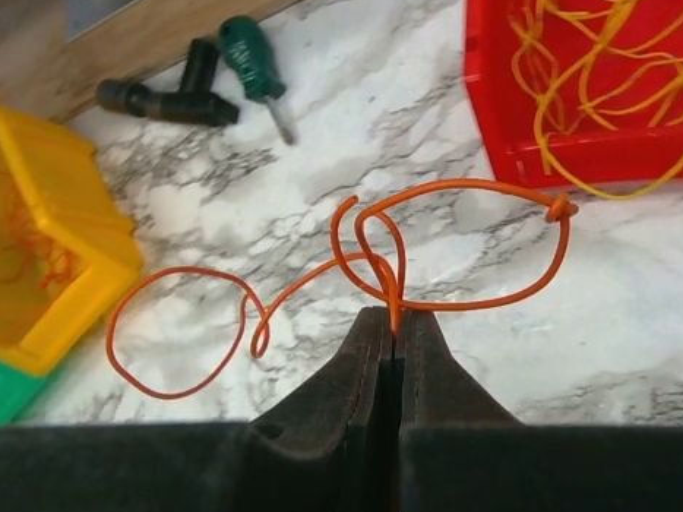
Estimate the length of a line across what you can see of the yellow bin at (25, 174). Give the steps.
Real size: about 19.0 cm
Edge pixels: (47, 122), (47, 372)
Size in the image = 372 - 122 = 250 px
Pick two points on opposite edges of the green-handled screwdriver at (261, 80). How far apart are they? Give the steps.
Real size: about 2.6 cm
Edge pixels: (245, 91), (277, 71)
Size in the image = sqrt((277 - 245)^2 + (91 - 71)^2) = 38 px
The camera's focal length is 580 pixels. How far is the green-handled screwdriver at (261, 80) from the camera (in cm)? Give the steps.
Distance = focal length * real size / size in the image = 580 * 2.6 / 38 = 39.7 cm
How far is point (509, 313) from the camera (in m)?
0.310
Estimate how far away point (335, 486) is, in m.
0.047
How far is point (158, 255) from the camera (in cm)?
43.2
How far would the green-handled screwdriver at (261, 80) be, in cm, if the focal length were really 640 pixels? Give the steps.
Distance = focal length * real size / size in the image = 640 * 2.6 / 38 = 43.8 cm
